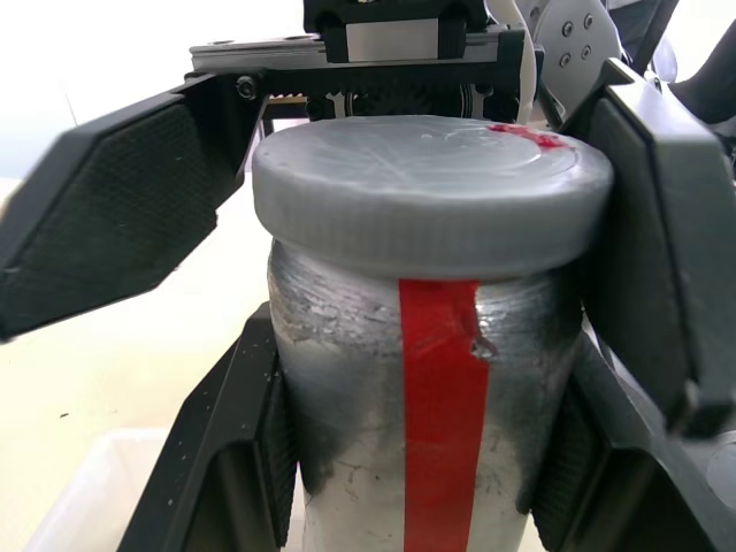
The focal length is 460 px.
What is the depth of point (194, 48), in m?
0.099
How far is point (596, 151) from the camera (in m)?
0.062
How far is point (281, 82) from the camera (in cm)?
10.1
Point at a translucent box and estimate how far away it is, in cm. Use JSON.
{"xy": [70, 505], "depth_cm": 19.6}
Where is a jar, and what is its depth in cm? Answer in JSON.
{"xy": [426, 403], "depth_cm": 5.7}
